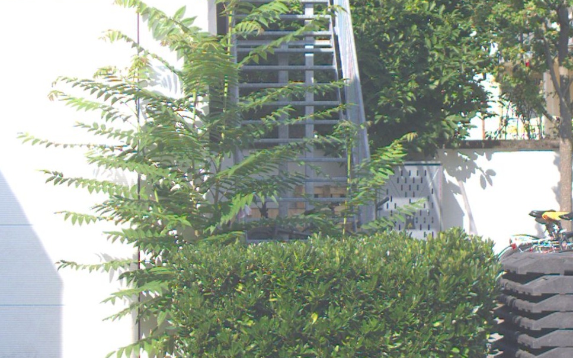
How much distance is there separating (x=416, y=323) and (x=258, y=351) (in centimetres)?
102

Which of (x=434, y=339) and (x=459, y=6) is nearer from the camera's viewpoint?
(x=434, y=339)

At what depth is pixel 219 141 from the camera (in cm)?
1426

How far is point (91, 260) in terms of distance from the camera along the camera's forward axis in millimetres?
15472

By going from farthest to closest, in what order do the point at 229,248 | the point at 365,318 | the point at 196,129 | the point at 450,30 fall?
the point at 450,30, the point at 196,129, the point at 229,248, the point at 365,318

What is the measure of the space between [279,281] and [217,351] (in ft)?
1.95

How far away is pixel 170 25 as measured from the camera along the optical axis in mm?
14788

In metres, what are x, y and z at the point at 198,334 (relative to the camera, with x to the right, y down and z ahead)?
(-0.56, 0.99, 12.97)

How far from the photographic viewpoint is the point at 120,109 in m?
15.1

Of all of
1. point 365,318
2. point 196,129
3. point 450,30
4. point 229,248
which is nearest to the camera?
point 365,318

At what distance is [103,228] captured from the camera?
15.4 meters

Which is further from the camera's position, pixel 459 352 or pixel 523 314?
pixel 523 314

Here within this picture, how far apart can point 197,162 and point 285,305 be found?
1.98 metres

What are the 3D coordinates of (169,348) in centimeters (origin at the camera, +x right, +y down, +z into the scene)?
(-84, 121, 1450)

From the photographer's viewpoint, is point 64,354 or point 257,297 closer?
point 257,297

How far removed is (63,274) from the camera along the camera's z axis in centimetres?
1547

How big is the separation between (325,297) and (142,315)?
242 centimetres

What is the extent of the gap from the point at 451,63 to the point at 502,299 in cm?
1282

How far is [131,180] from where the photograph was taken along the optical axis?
15479mm

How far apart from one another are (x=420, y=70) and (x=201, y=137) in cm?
1234

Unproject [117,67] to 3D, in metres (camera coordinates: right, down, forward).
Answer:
(-1.29, -0.85, 15.46)

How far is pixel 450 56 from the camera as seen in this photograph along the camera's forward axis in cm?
2585

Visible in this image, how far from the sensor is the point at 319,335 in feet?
41.8
